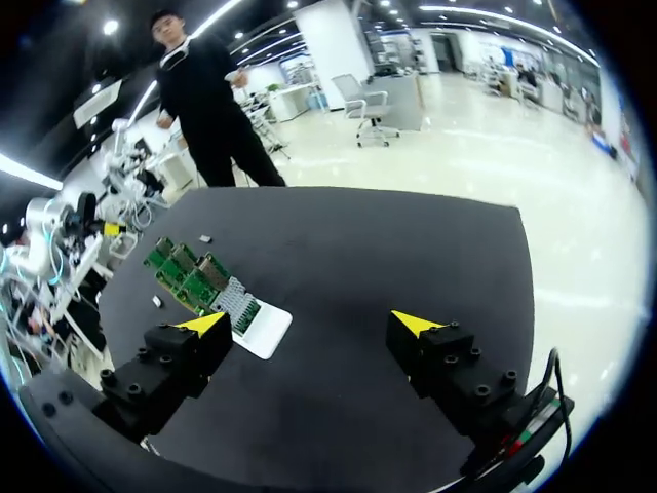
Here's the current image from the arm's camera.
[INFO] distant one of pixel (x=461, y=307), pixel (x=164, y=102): Pixel (x=164, y=102)
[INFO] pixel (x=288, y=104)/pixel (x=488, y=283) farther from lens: Pixel (x=288, y=104)
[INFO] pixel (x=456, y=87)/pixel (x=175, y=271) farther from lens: Pixel (x=456, y=87)
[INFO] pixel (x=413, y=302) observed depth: 26 cm
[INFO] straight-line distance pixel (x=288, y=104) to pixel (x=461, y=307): 507 cm
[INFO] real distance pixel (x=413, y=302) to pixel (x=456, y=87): 612 cm
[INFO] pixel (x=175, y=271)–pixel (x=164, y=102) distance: 118 cm
